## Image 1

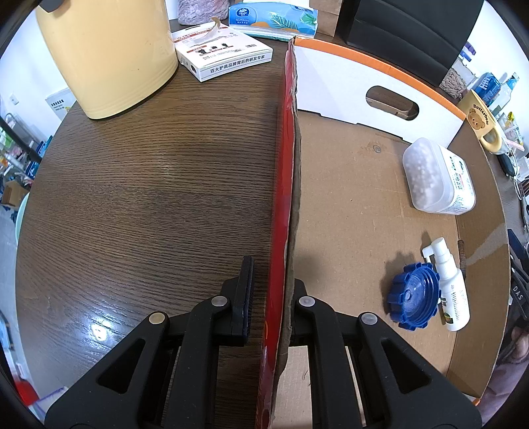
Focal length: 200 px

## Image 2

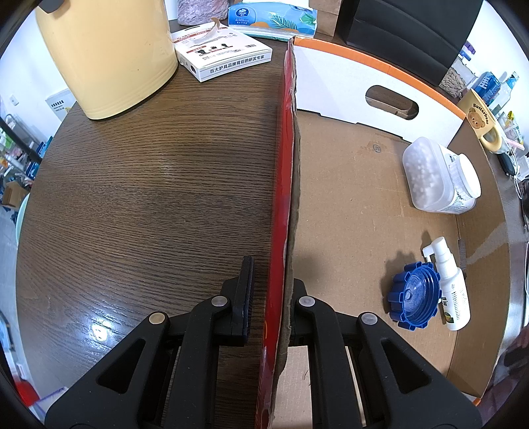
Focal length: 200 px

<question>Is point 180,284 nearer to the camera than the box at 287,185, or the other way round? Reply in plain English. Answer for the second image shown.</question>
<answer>Of the box at 287,185 and point 180,284, the one in front from the camera's view is the box at 287,185.</answer>
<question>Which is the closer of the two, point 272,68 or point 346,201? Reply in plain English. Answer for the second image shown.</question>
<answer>Of point 346,201 and point 272,68, the one nearer the lens is point 346,201.</answer>
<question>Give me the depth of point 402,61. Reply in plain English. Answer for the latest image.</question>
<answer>The picture puts point 402,61 at a depth of 25.6cm.</answer>
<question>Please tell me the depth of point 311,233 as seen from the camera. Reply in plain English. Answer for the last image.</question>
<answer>Relative to the camera, point 311,233 sits at a depth of 13.9cm.</answer>
